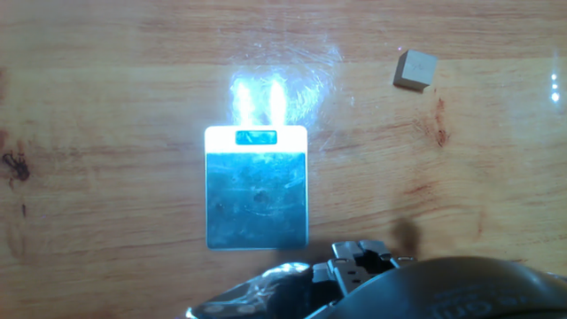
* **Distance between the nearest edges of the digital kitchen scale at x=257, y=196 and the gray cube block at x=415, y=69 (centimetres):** 10.3 cm
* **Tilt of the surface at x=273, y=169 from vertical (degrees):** 89°
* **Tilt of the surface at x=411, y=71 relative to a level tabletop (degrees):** 4°
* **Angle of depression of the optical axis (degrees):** 88°
